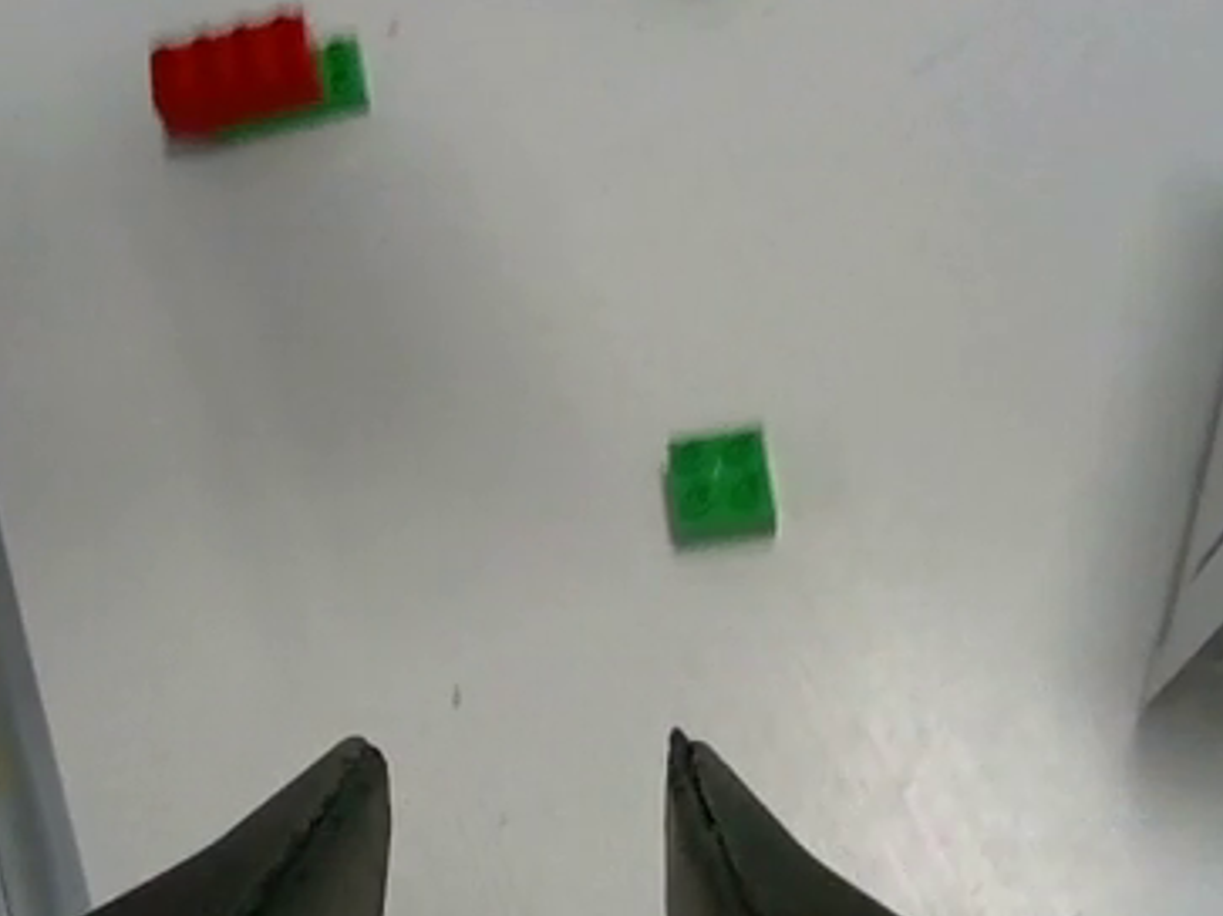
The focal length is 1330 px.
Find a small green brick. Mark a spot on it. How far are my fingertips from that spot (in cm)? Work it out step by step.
Where the fingertips would meet: at (524, 769), depth ≈ 14.9 cm
Small green brick: at (719, 483), depth ≈ 42.7 cm
Forward = object depth - fingertip depth = 42.7 - 14.9 = 27.8 cm
Right of the fingertips ≈ 5.1 cm
Down from the fingertips ≈ -6.1 cm
Total distance = sqrt(forward^2 + right^2 + down^2) = sqrt(27.8^2 + 5.1^2 + (-6.1)^2) = 28.9 cm
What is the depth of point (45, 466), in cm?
49.1
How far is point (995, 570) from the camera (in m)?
0.422
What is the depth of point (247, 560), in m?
0.464
